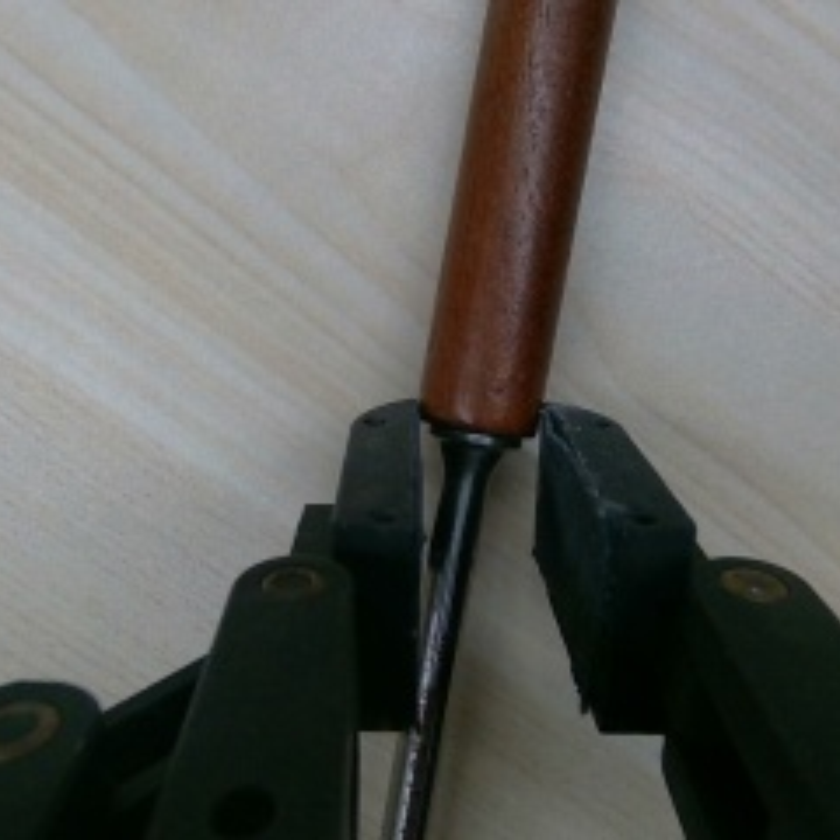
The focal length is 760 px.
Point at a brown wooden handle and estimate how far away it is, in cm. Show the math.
Position in the image: (544, 61)
Edge pixels: (456, 200), (573, 222)
Size in the image = sqrt((573 - 456)^2 + (222 - 200)^2) = 119 px
Real size ≈ 1.4 cm
Distance = focal length * real size / size in the image = 760 * 1.4 / 119 = 8.9 cm
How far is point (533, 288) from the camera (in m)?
0.090
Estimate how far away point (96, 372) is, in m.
0.121
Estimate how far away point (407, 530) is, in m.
0.072
